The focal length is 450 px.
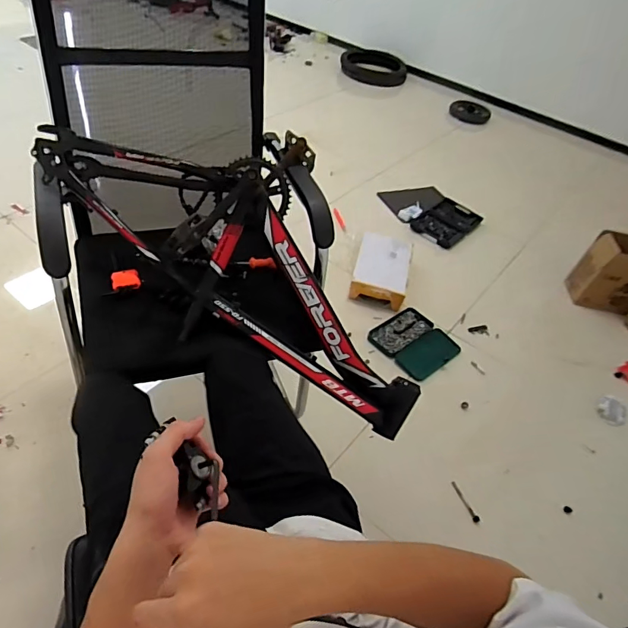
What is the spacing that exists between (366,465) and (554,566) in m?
0.521

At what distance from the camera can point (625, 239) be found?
188.4 cm

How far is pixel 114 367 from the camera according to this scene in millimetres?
761

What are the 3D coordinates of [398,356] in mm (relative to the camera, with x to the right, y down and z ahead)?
(273, 147, 1544)

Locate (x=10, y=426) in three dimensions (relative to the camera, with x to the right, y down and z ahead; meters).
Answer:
(-0.807, 0.297, 1.084)

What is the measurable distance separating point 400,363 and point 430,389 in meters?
0.129

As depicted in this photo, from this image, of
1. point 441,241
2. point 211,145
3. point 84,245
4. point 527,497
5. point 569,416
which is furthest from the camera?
point 441,241

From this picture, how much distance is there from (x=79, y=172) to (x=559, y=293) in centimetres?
169.5

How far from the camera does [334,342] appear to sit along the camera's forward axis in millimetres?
892

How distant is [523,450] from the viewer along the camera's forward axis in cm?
138.8

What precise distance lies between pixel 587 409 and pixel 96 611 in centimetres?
165.2

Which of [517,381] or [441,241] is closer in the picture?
[517,381]

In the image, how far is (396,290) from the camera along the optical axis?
5.502 ft

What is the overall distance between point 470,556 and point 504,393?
123.0cm

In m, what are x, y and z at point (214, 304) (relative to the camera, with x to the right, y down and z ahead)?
(-0.197, -0.016, 0.867)

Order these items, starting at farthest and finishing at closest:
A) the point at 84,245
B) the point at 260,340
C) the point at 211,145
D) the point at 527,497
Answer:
the point at 527,497 > the point at 211,145 > the point at 84,245 > the point at 260,340

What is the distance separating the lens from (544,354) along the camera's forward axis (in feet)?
5.605

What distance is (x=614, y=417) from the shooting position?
61.00 inches

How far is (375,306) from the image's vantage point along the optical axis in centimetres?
167.6

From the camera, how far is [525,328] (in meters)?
1.749

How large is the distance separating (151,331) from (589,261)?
1641 mm

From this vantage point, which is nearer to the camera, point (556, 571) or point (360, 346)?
point (556, 571)
